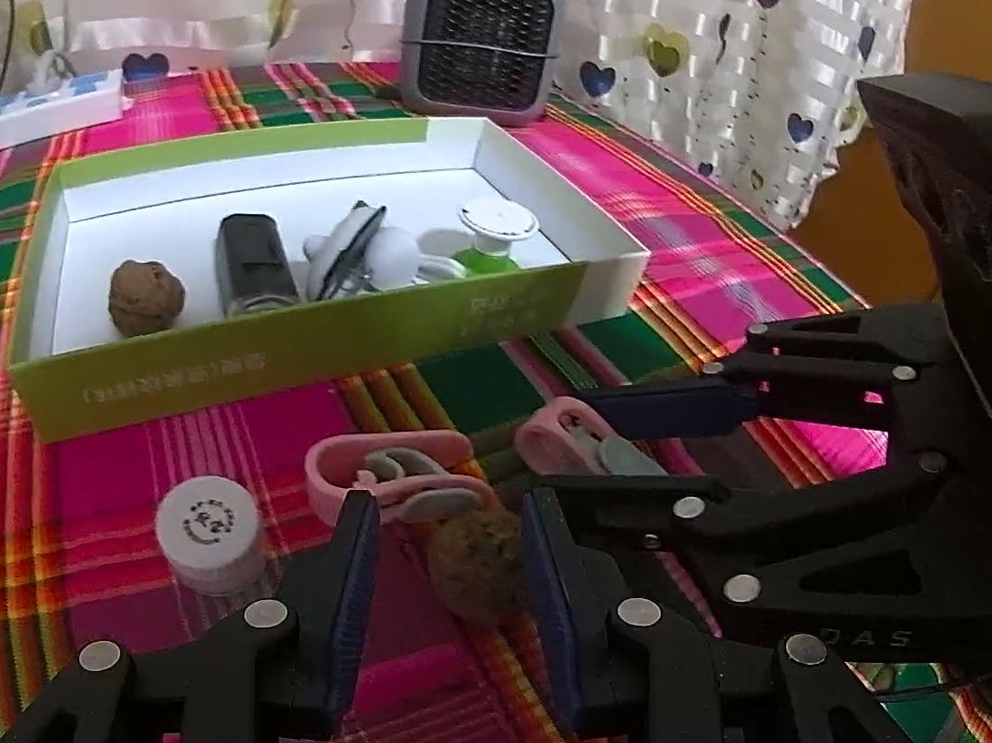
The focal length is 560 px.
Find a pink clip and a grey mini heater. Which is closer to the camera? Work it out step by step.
Pink clip: pixel (335, 465), depth ~ 14.8 cm
Grey mini heater: pixel (482, 17), depth ~ 35.0 cm
Comparison: 14.8 < 35.0
Closer: pink clip
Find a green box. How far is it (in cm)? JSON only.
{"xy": [158, 202], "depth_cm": 24.9}
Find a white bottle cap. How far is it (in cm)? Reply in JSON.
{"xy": [209, 526], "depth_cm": 12.2}
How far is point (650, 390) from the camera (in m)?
0.164
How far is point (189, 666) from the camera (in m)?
0.067
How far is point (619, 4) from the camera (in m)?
0.526
